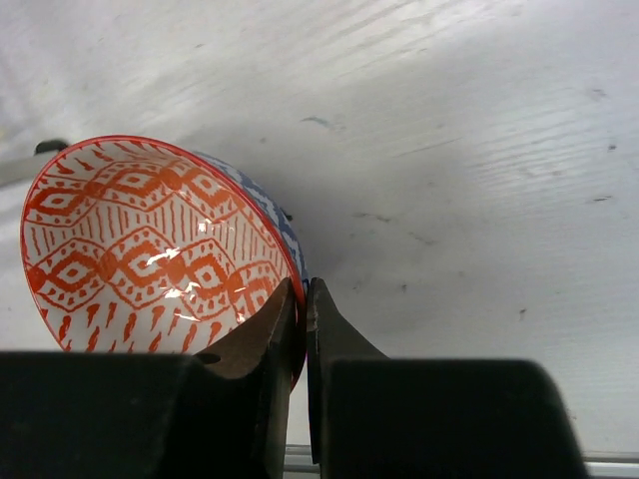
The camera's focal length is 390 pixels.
**Question:** Of the two, the spot at column 492, row 23 and the spot at column 545, row 328, which one is farther back?
**Answer:** Out of the spot at column 492, row 23 and the spot at column 545, row 328, the one further from the camera is the spot at column 545, row 328.

**Question:** Find the depth of the spot at column 268, row 123. (in cm)
**Answer:** In this image, the depth of the spot at column 268, row 123 is roughly 16.4 cm.

**Question:** The spot at column 106, row 207 is less than 7 cm from camera, true? True or false?
**Answer:** false

